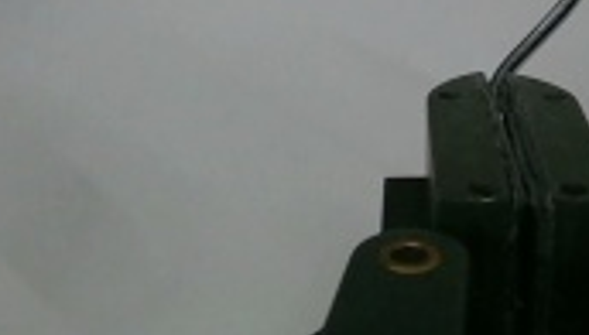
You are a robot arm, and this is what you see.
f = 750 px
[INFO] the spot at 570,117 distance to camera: 9.1 centimeters
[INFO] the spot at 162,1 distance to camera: 23.1 centimeters
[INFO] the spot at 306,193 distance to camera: 18.3 centimeters
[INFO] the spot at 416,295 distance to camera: 6.7 centimeters
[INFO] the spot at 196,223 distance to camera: 19.0 centimeters
